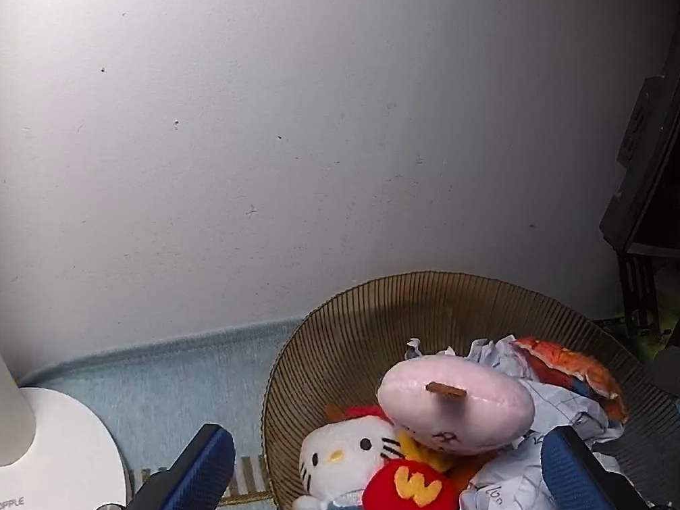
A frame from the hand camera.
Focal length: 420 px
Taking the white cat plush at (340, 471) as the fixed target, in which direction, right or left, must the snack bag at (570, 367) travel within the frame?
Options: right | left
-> left
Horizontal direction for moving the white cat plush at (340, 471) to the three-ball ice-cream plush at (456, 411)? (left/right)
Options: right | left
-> right
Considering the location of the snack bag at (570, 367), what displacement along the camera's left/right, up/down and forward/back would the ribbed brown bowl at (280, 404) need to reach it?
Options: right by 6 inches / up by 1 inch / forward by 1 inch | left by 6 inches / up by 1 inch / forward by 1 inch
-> right by 6 inches / up by 1 inch / forward by 1 inch
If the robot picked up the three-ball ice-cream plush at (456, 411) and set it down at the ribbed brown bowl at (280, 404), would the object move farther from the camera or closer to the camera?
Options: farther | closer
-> farther
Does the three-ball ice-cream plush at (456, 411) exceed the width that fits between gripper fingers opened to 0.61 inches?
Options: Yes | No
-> Yes
